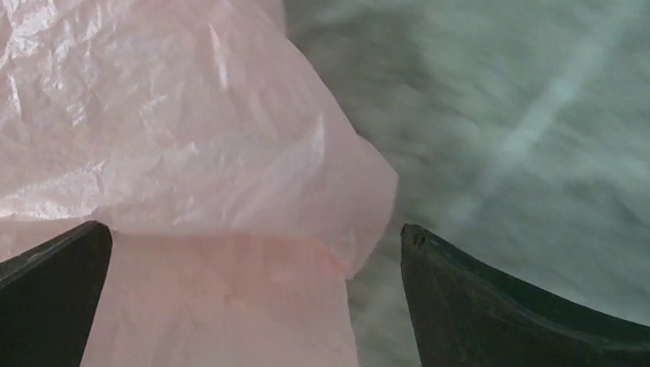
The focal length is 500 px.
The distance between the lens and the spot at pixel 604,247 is 0.166 m.
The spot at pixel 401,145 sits 0.186 m from the camera.
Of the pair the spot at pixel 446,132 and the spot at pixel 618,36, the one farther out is the spot at pixel 446,132.
